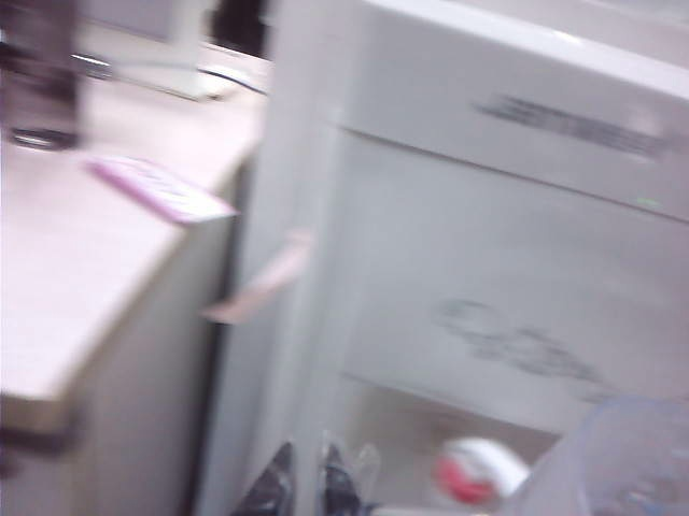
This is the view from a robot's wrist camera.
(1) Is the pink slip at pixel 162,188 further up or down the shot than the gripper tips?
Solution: up
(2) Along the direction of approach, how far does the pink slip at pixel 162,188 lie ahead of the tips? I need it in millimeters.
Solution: 357 millimeters
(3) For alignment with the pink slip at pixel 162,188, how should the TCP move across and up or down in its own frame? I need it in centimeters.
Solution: left by 16.9 centimeters, then down by 8.1 centimeters
